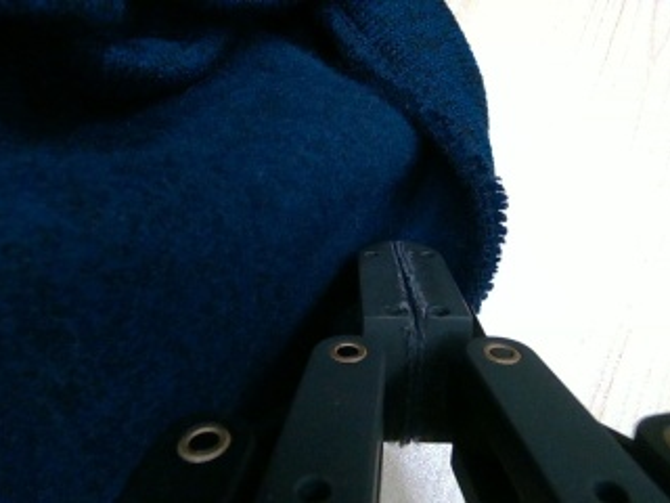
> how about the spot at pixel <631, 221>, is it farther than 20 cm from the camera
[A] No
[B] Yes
A
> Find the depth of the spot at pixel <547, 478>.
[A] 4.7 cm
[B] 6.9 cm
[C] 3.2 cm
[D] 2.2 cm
A
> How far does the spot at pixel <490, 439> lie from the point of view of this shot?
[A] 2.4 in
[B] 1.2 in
A
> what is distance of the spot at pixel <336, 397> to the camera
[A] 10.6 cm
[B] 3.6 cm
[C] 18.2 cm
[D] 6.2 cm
D
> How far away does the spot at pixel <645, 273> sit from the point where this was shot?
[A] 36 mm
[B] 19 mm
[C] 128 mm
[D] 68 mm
C
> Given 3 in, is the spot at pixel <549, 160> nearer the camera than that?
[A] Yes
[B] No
B
